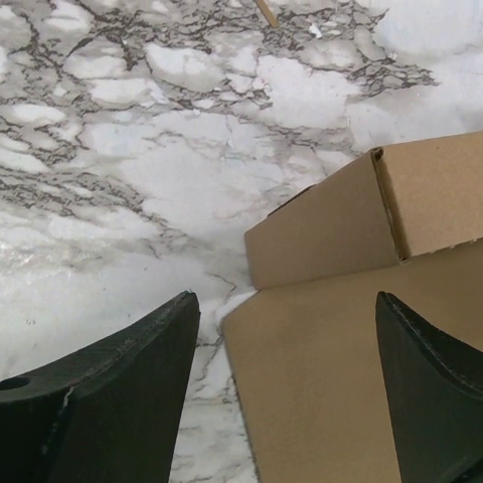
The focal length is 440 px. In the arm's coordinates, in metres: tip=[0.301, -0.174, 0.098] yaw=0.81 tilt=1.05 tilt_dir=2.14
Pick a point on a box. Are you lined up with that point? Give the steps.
Box: pixel (414, 226)
Going straight down, the gripper lands at: (227, 302)
Gap right in the picture ~ 0.014 m
Gap up in the picture ~ 0.019 m
Picture right, in the arm's axes = (cos(yaw), sin(yaw)) = (cos(0.81), sin(0.81)) = (0.689, 0.724)
Picture up, in the arm's axes = (-sin(yaw), cos(yaw)) = (-0.724, 0.689)
Move = gap right * picture right + gap up * picture up = 0.014 * (0.689, 0.724) + 0.019 * (-0.724, 0.689) = (-0.004, 0.023) m
New position = tip + move = (0.301, -0.174) + (-0.004, 0.023) = (0.297, -0.151) m
Length of the move = sqrt((-0.004)**2 + 0.023**2) = 0.023 m
Lined up (within 0.02 m)? 0.023 >= 0.02, so no
